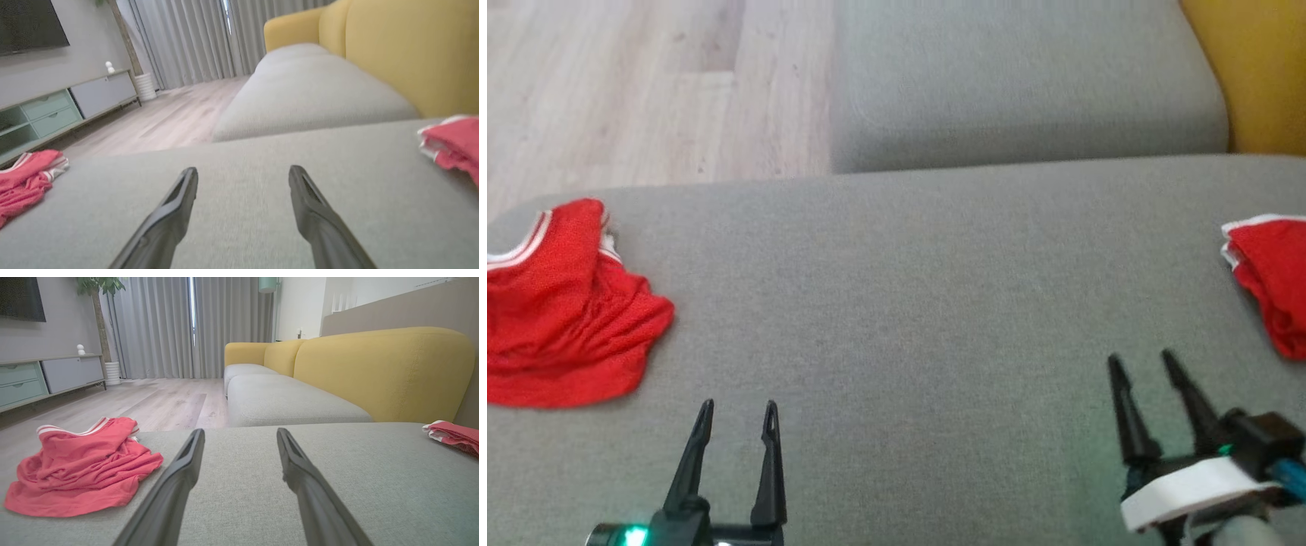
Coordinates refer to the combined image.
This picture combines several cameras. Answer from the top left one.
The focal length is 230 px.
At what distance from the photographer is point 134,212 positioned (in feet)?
0.95

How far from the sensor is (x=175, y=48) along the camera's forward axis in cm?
385.3

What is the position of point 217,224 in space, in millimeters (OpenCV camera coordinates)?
(-23, 98, 237)

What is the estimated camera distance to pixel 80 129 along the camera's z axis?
2.62 m

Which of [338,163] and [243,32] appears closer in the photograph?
[338,163]

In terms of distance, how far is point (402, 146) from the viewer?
0.31 metres

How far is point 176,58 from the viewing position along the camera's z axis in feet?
12.84

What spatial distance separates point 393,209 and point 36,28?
3066 millimetres

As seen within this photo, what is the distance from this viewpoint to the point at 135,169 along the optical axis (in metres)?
0.42

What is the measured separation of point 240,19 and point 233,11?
6.09 inches

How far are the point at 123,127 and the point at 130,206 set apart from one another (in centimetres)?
227.3

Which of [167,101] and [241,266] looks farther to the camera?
[167,101]

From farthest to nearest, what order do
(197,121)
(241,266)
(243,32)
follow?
1. (243,32)
2. (197,121)
3. (241,266)

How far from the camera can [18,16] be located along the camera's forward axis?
2.02m

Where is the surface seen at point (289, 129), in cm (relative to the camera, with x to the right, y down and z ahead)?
(13.0, -1.4, 59.6)

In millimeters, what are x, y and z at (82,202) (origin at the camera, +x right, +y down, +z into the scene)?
(-245, 107, 343)

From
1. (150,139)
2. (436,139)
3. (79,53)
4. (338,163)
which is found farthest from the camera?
(79,53)

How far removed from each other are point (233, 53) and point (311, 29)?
57.77 inches

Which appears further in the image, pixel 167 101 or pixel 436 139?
pixel 167 101

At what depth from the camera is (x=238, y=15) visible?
11.480 ft

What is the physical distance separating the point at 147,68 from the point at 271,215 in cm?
429.5

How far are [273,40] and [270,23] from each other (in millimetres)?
199

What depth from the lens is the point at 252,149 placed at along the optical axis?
39.5 centimetres
